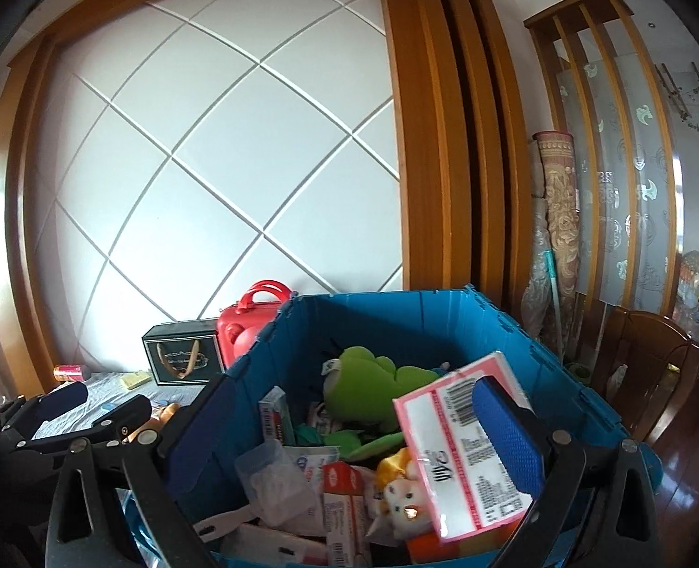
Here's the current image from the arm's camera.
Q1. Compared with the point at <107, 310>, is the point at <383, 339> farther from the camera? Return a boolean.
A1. false

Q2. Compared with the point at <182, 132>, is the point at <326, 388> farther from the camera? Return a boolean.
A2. false

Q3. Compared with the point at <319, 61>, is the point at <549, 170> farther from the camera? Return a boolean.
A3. true

